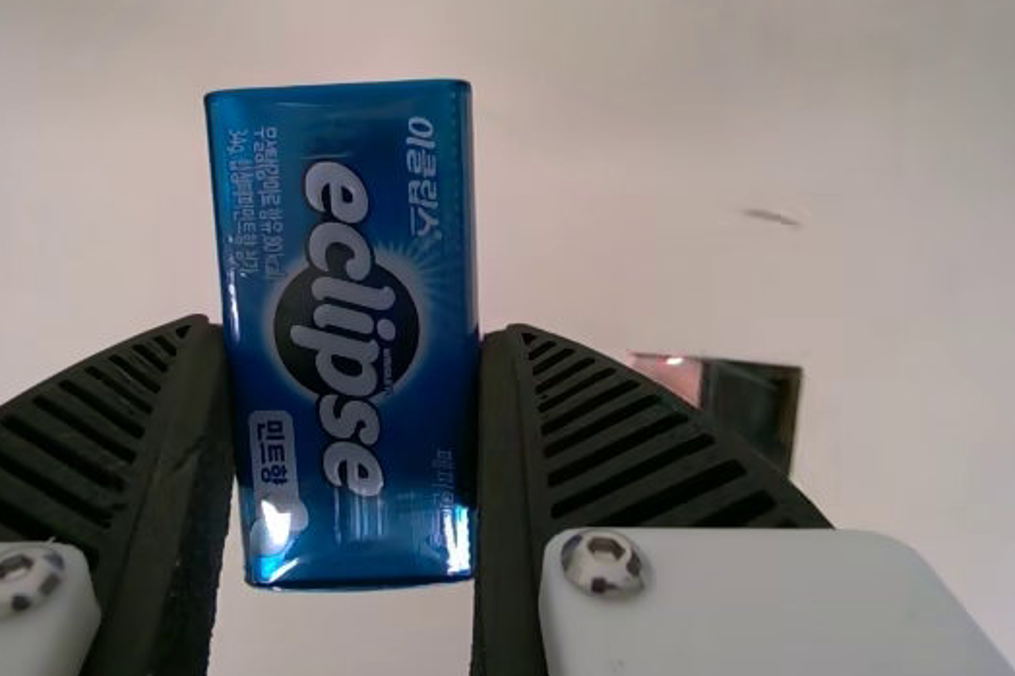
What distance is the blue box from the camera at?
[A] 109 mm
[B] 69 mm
A
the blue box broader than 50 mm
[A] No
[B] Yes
A
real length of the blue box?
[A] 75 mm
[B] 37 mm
A
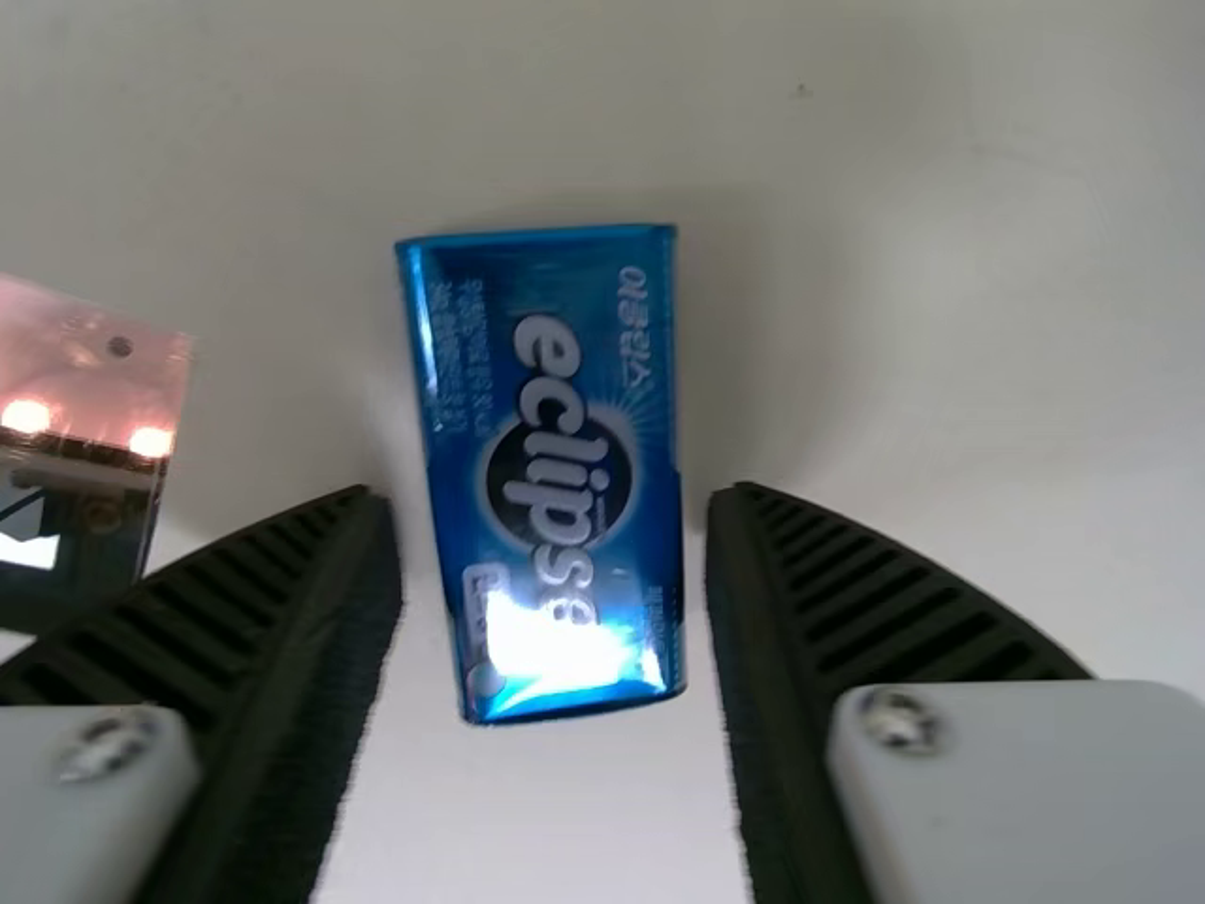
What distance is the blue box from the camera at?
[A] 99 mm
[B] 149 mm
A
